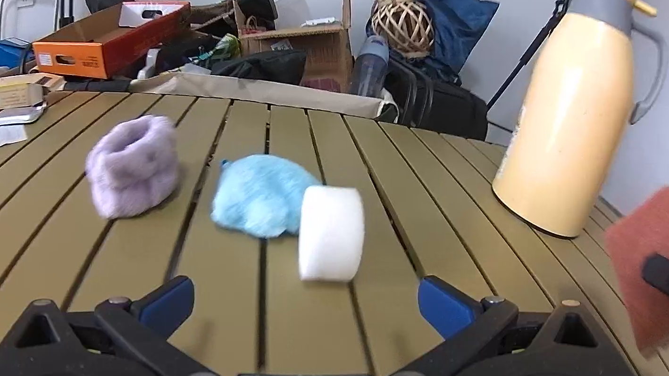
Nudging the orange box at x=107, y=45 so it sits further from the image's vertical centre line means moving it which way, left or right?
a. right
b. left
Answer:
b. left
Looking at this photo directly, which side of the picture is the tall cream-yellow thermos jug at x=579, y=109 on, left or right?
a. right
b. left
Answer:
a. right
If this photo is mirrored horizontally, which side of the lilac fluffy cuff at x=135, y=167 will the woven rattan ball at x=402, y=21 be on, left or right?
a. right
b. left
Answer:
b. left
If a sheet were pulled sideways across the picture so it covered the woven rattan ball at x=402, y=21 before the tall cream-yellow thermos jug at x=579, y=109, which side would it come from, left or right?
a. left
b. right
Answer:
a. left
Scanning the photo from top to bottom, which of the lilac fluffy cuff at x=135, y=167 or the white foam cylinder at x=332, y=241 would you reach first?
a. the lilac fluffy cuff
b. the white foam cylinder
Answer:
a. the lilac fluffy cuff
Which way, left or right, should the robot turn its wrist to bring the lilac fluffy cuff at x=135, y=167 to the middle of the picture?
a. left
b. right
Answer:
a. left
